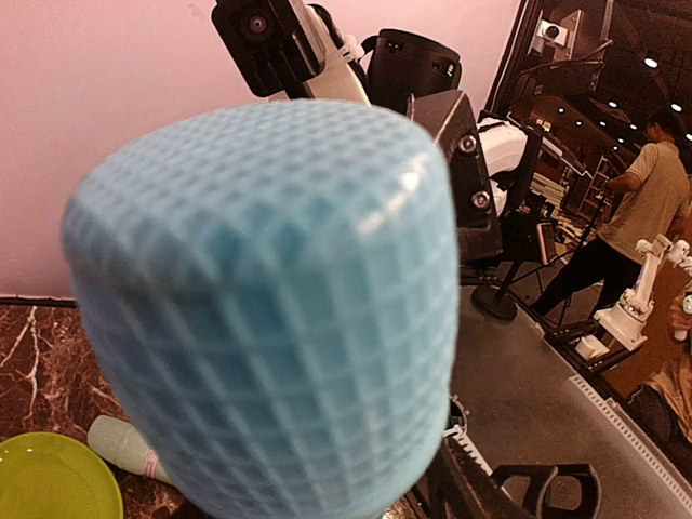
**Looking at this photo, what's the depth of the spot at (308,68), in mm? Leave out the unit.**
142

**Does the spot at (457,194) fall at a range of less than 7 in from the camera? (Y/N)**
Y

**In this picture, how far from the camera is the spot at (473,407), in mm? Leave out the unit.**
478

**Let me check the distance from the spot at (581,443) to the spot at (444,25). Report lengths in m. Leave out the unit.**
0.694

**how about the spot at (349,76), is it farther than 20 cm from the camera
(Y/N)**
N

